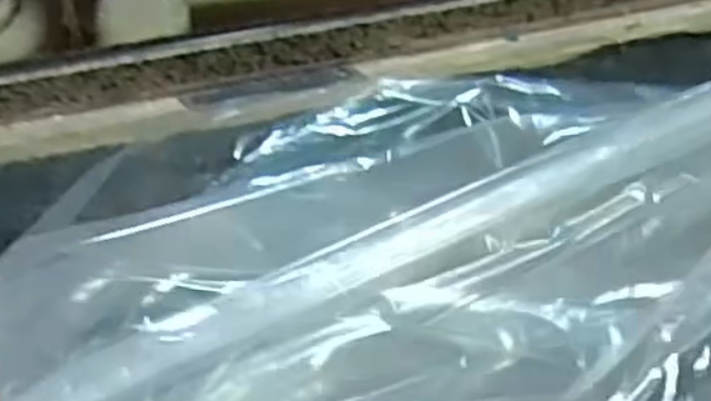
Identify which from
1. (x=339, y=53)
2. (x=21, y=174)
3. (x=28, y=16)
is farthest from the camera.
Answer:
(x=28, y=16)

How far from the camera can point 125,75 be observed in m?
0.48

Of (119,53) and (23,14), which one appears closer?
(119,53)

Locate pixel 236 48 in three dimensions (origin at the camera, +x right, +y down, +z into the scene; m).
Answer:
(-0.064, -0.082, 0.480)

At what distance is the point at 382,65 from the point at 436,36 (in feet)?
0.11

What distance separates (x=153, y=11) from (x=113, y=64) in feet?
0.28

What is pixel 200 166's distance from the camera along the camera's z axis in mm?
435

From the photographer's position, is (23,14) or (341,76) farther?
(23,14)

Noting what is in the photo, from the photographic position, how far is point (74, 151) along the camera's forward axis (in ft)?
1.51

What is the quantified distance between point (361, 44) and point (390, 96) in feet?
0.14

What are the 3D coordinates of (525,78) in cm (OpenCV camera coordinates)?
(9.1, -6.5, 47.7)

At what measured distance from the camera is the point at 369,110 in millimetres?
465

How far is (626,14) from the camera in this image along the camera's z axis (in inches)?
20.20

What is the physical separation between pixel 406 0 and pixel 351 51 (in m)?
0.04

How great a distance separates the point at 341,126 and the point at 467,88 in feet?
0.23

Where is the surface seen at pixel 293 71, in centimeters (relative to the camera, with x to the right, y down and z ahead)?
(-3.5, -7.1, 49.4)

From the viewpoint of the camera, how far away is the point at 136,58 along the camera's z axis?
473mm

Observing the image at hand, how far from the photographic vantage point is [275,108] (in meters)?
0.47

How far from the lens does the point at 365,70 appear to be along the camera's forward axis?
0.50 meters

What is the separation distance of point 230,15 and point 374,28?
0.267ft

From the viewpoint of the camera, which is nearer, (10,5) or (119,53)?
(119,53)

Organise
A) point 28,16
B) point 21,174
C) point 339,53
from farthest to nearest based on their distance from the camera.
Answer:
point 28,16 → point 339,53 → point 21,174

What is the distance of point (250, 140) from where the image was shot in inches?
17.79
